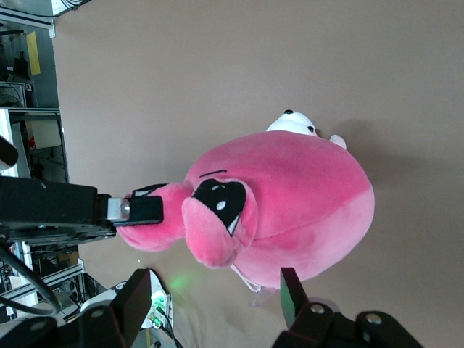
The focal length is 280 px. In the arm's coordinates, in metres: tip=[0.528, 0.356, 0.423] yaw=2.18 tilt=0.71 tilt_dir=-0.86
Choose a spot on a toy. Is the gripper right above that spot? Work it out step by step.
Toy: pixel (290, 210)
Where the gripper would land: (266, 246)
Offset right in the picture ≈ 0.010 m
Offset up in the picture ≈ 0.025 m
Picture right, in the arm's axes = (cos(yaw), sin(yaw)) = (cos(2.18), sin(2.18)) = (-0.572, 0.820)
Picture up, in the arm's axes = (-sin(yaw), cos(yaw)) = (-0.820, -0.572)
Move = offset right × picture right + offset up × picture up = 0.010 × (-0.572, 0.820) + 0.025 × (-0.820, -0.572) = (-0.026, -0.006) m
New position = tip + move = (0.528, 0.356) + (-0.026, -0.006) = (0.502, 0.350) m
Length of the move = √((-0.026)² + (-0.006)²) = 0.027 m
Lined up (within 0.02 m)? 0.027 ≥ 0.02, so no
